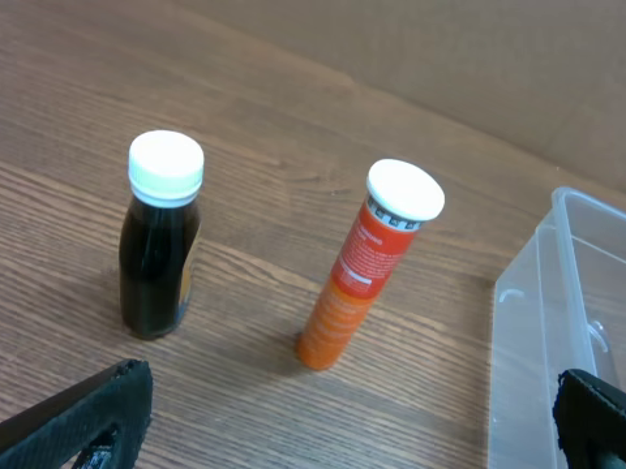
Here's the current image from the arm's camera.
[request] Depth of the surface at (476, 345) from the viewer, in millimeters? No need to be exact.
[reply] Maybe 302 mm.
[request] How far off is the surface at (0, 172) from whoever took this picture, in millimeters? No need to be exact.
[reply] 297 mm from the camera.
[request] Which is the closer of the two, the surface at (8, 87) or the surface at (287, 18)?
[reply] Pretty sure it's the surface at (8, 87).
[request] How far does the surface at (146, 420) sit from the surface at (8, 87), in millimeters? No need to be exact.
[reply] Best guess: 368 mm.
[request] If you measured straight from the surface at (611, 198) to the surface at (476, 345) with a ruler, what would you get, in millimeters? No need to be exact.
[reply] Around 409 mm, point to point.
